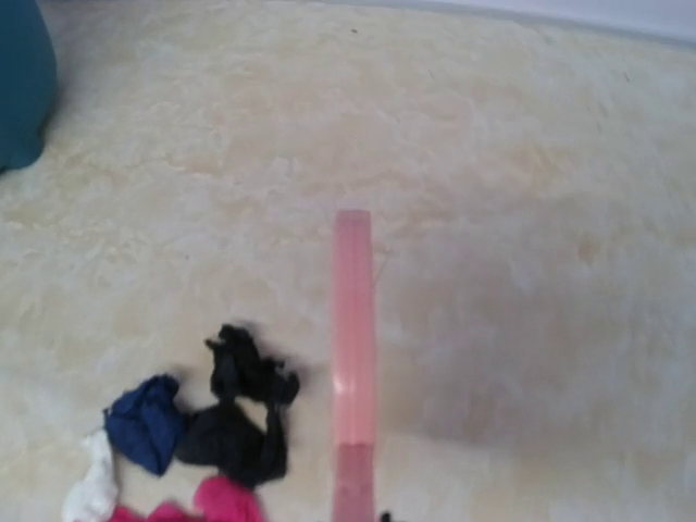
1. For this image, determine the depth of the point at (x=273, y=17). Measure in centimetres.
48.5 cm
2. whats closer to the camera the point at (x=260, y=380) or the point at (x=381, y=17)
the point at (x=260, y=380)
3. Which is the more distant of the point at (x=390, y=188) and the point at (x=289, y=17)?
the point at (x=289, y=17)
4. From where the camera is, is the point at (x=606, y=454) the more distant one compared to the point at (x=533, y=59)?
no
